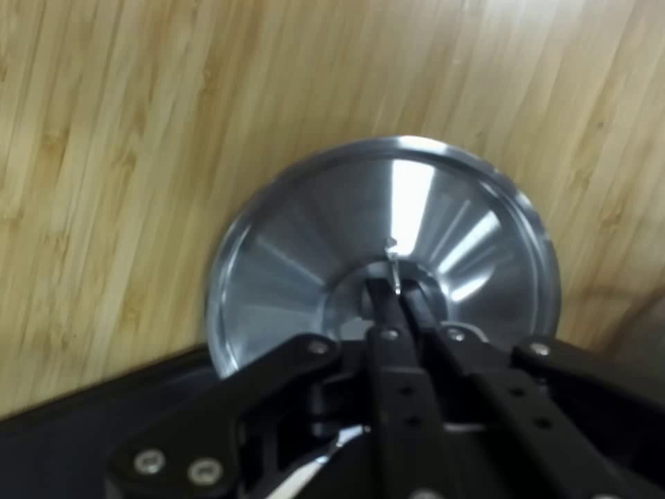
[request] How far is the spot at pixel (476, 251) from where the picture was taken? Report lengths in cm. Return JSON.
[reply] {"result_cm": 17.0}
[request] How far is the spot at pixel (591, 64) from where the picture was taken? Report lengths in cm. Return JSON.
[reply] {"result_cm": 17.4}
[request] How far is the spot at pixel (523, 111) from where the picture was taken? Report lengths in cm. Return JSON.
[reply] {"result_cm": 17.5}
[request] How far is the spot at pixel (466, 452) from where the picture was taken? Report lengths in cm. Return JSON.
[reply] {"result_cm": 9.1}
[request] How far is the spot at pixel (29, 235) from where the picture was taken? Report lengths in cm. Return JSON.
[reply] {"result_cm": 17.3}
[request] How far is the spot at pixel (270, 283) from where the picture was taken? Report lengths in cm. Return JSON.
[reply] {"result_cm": 17.1}
